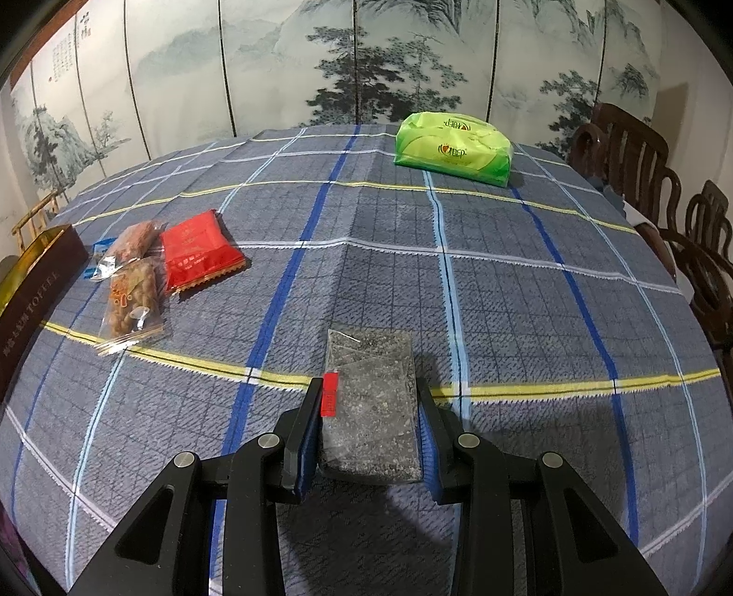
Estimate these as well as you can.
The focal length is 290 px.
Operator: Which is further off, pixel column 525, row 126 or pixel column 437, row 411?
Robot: pixel column 525, row 126
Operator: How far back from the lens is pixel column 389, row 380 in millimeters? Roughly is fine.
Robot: 107
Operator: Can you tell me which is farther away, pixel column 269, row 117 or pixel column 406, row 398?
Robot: pixel column 269, row 117
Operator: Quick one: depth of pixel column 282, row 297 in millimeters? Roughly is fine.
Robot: 169
